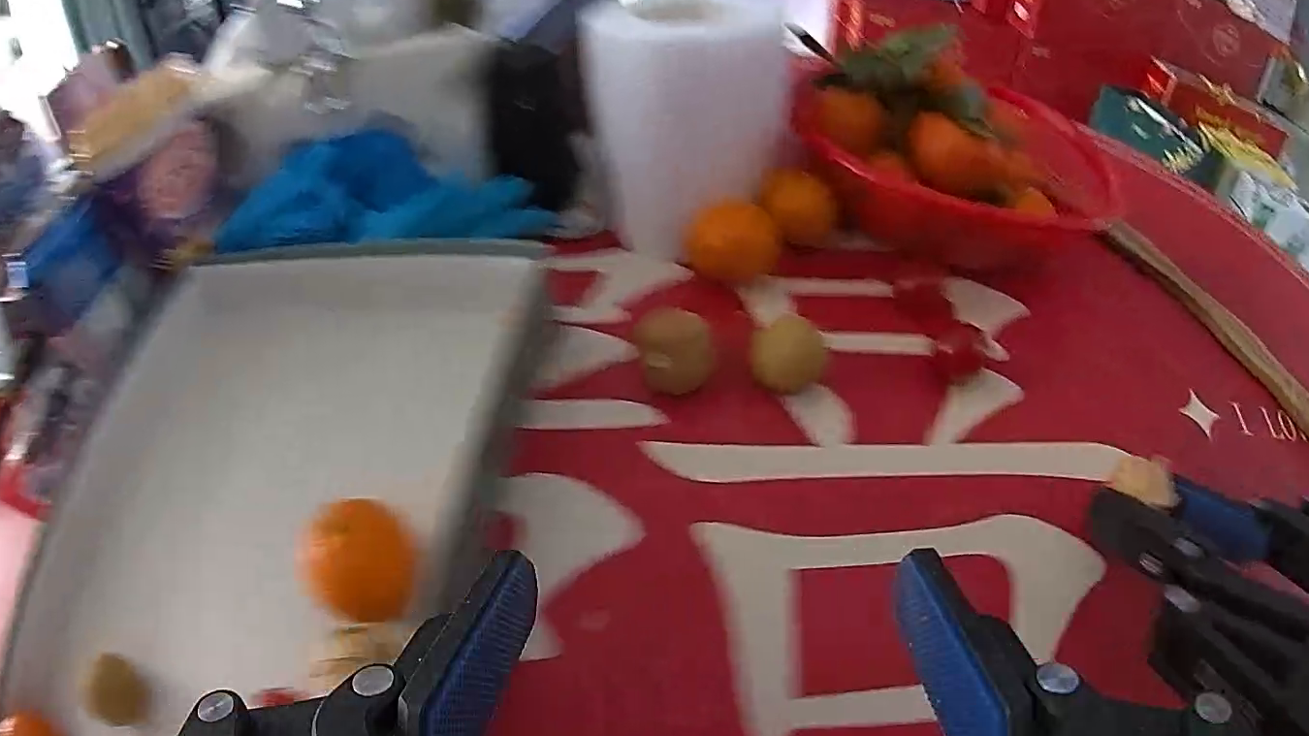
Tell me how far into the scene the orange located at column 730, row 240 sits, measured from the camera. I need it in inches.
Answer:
8.6
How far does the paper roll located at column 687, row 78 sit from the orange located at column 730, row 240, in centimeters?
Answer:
6.3
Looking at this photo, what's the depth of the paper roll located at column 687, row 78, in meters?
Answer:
0.186
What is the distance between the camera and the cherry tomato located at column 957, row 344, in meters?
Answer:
0.204
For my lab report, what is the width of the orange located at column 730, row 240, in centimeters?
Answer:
3.7
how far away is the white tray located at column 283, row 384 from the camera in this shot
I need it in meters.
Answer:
0.200
